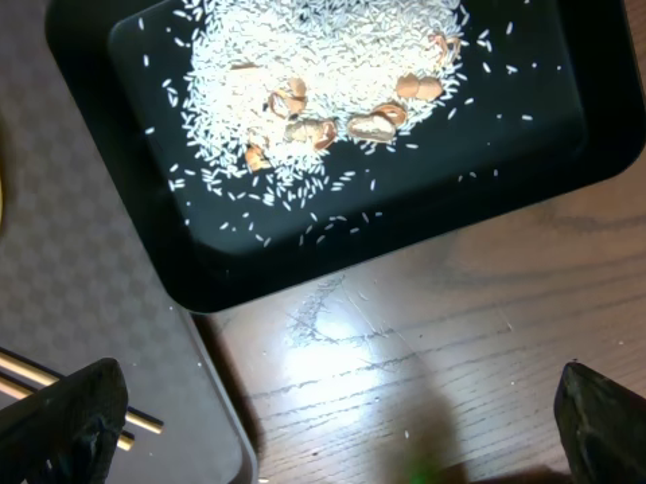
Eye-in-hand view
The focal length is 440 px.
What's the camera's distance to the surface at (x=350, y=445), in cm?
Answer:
Approx. 31.5 cm.
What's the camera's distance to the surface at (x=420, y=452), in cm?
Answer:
Approx. 31.2 cm.
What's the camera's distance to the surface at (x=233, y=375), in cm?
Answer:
Approx. 30.8 cm.
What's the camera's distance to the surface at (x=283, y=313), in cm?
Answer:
Approx. 29.3 cm.
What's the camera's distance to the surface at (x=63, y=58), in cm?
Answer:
Approx. 23.1 cm.
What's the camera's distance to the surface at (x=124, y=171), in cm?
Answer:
Approx. 25.2 cm.
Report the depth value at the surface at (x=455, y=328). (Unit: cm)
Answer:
Approx. 28.6 cm.
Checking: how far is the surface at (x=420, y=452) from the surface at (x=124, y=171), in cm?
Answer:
Approx. 27.3 cm.
